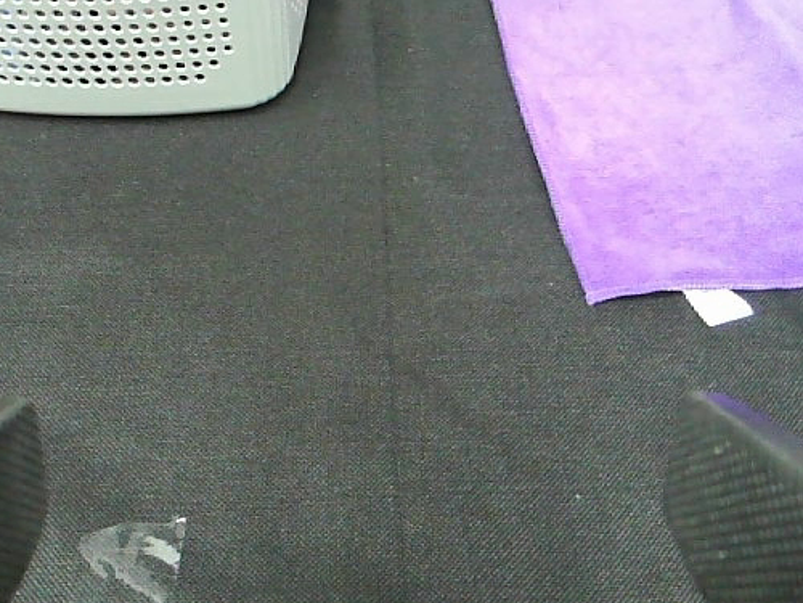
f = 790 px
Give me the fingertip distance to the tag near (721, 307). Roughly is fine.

12 inches.

